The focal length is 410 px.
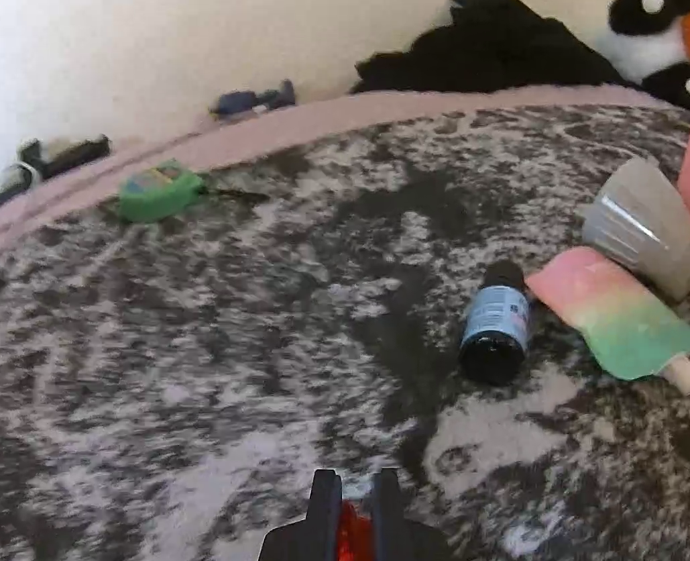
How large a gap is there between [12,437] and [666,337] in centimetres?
29.5

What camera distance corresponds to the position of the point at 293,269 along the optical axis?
0.25m

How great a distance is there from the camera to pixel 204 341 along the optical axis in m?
0.21

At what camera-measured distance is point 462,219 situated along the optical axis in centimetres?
27.1

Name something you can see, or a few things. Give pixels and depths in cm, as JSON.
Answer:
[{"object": "grey cup", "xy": [652, 230], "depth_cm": 19.4}, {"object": "grey mottled blanket", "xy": [159, 401], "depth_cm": 17.8}, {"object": "blue label", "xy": [495, 324], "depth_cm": 17.2}, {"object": "green case", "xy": [159, 193], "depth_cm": 30.9}, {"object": "pink-green pouch", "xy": [621, 314], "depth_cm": 17.7}, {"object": "panda plush", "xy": [668, 35], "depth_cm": 48.8}]

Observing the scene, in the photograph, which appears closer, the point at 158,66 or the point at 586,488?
the point at 586,488

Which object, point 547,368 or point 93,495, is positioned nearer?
point 93,495

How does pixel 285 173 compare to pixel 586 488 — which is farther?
pixel 285 173

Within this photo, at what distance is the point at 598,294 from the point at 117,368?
218 millimetres

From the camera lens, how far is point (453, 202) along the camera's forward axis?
0.947 feet

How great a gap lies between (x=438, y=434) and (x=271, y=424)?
61 mm

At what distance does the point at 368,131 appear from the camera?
15.79 inches

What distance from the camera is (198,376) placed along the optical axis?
18.9 cm

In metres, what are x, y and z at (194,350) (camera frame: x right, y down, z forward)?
(-0.068, 0.030, 0.202)

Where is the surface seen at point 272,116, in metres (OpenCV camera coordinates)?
(-0.078, -0.178, 0.485)

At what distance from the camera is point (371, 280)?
23.3 centimetres

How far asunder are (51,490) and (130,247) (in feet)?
0.57

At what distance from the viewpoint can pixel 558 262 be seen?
0.21 m
